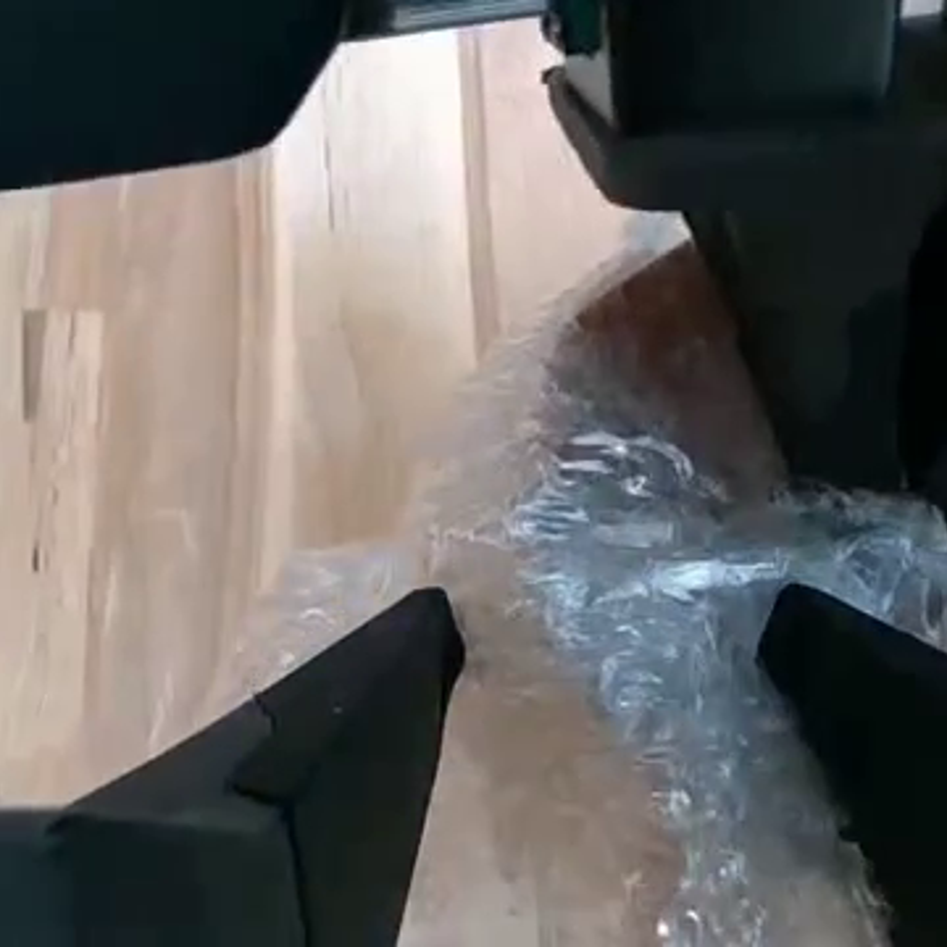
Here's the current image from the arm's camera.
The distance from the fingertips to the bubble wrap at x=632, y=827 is 0.024 m.
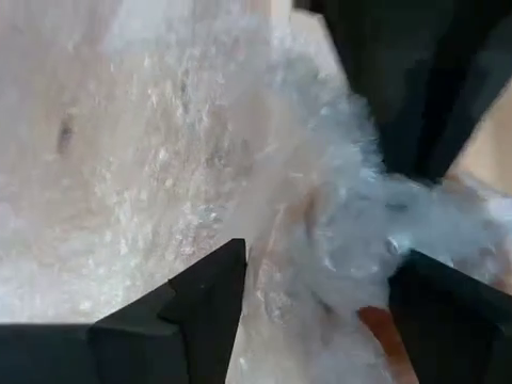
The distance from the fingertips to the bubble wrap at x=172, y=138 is 0.152 m.
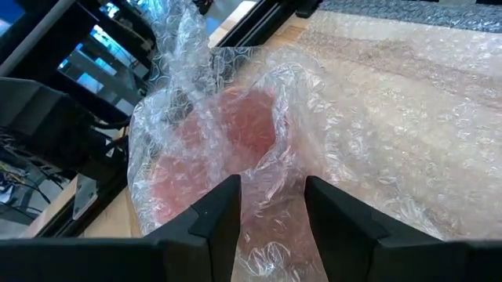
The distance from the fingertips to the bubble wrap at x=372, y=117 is 0.131 m.
